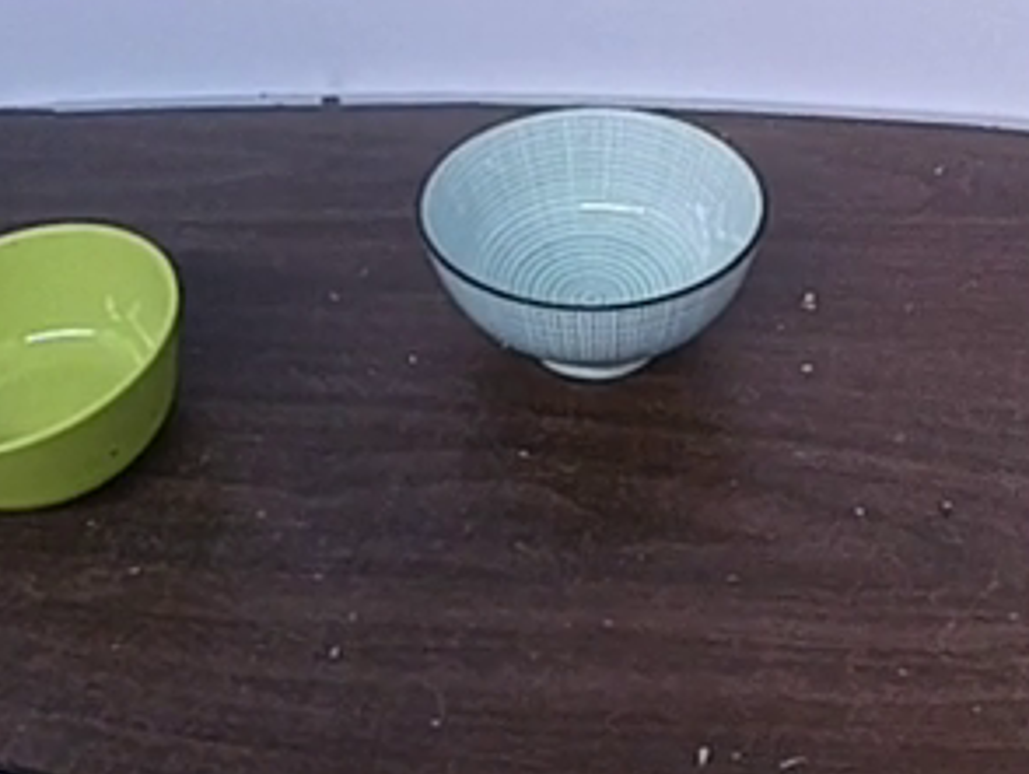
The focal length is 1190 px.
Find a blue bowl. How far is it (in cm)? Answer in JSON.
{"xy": [589, 232], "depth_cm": 41.6}
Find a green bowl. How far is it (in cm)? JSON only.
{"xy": [15, 372], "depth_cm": 42.0}
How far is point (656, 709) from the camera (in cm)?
30.3
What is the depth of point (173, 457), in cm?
39.7
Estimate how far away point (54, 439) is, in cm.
33.9
